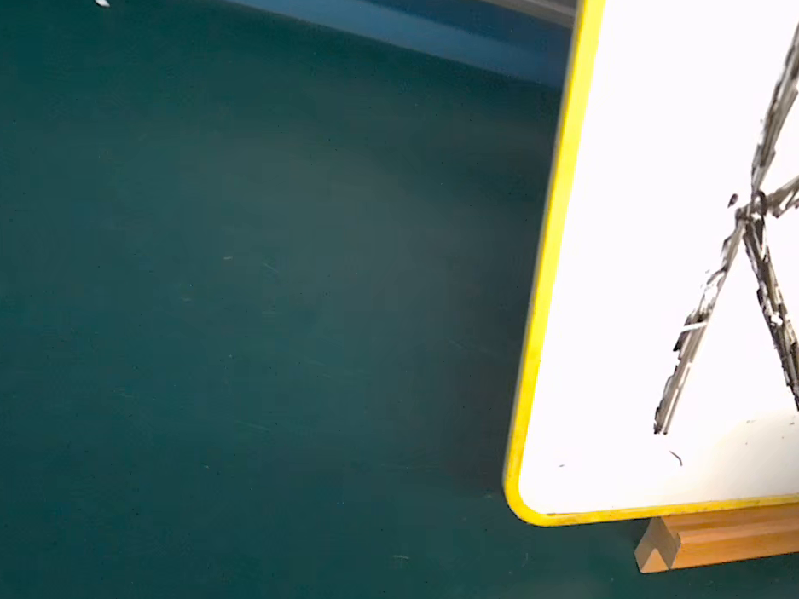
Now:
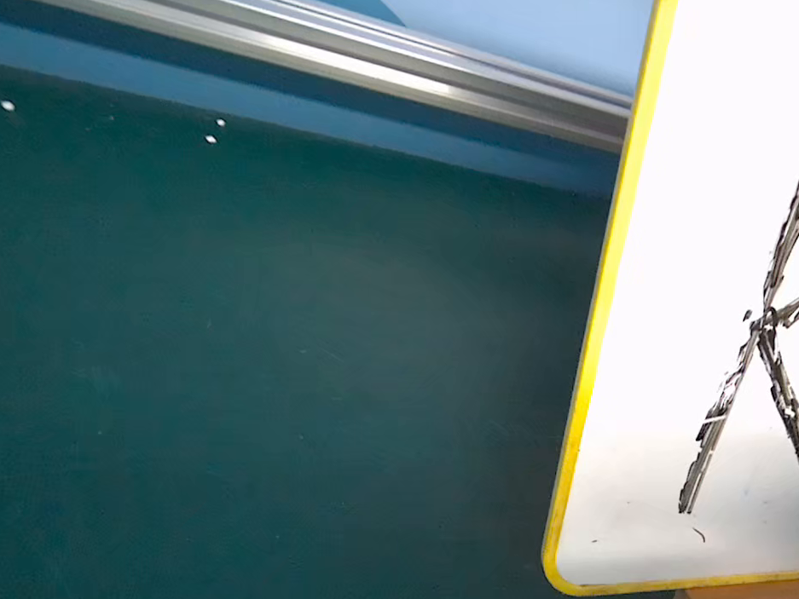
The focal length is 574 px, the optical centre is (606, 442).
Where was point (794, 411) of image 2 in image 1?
[781, 319]
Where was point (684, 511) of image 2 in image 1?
[659, 432]
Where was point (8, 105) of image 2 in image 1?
out of view
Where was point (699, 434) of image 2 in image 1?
[677, 344]
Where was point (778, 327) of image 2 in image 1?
[768, 216]
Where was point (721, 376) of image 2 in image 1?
[703, 275]
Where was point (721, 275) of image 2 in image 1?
[703, 149]
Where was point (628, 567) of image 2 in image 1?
[598, 493]
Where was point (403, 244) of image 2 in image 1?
[342, 140]
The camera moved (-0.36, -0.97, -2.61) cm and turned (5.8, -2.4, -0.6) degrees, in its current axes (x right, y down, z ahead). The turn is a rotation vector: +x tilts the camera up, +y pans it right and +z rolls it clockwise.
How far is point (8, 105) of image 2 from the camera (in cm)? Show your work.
Same point in image 1: out of view, so can't triangulate
Estimated depth ≈ 35.0 cm
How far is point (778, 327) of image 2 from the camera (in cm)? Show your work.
Same point in image 1: (768, 216)
Lens distortion: small, but non-square pixels can throw off triangulation
Estimated depth ≈ 23.3 cm
